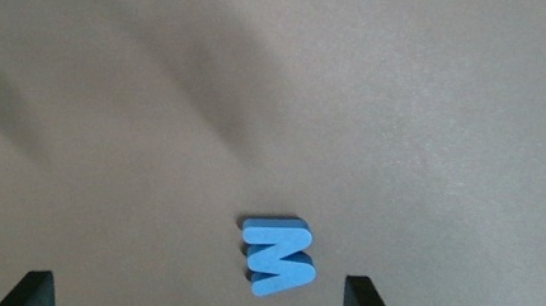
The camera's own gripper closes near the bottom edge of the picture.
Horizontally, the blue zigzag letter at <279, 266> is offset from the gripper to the right.
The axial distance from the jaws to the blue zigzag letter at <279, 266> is 6.5 cm.
